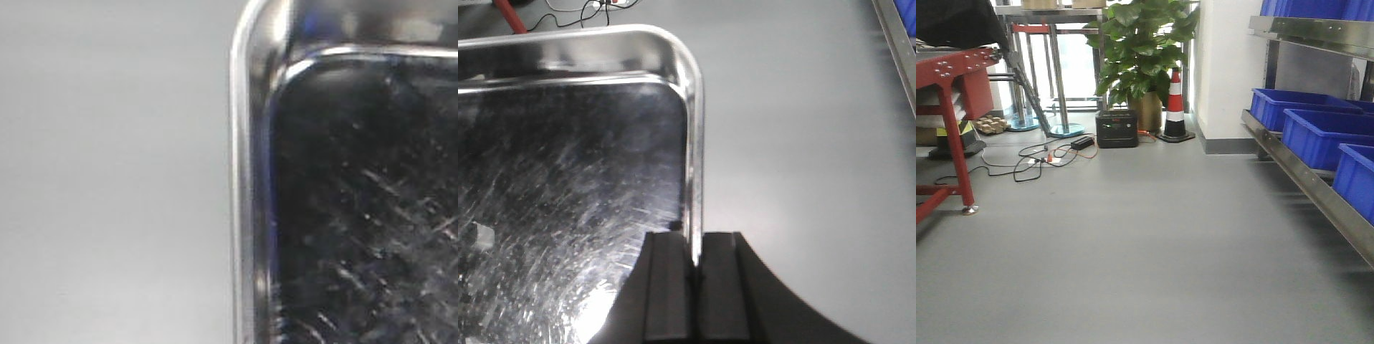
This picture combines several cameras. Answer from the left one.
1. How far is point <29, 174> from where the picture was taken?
1.40 m.
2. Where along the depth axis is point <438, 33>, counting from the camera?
0.18 m.
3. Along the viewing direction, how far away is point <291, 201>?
0.16 m.
